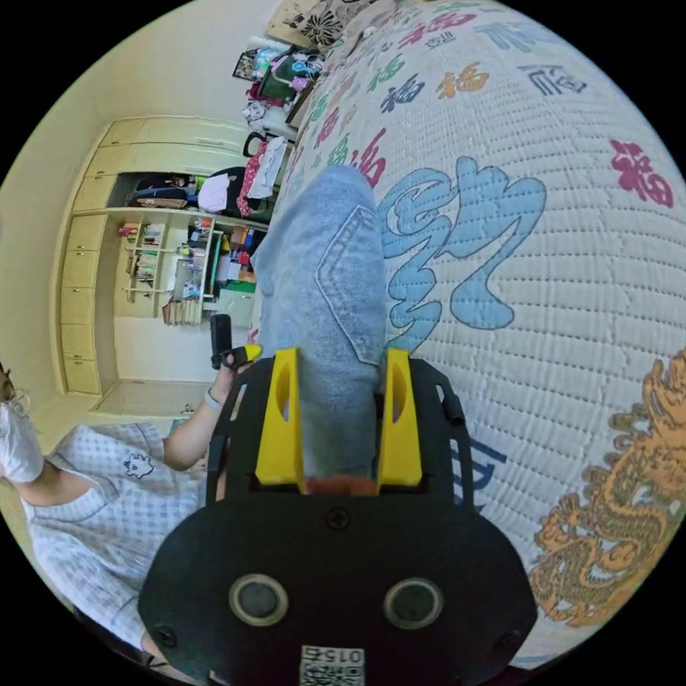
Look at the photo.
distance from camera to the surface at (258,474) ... 0.058 m.
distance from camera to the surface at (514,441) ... 0.104 m.
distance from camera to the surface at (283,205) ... 0.791 m.
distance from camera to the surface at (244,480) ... 0.055 m.
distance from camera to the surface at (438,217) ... 0.170 m.
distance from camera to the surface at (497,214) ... 0.121 m.
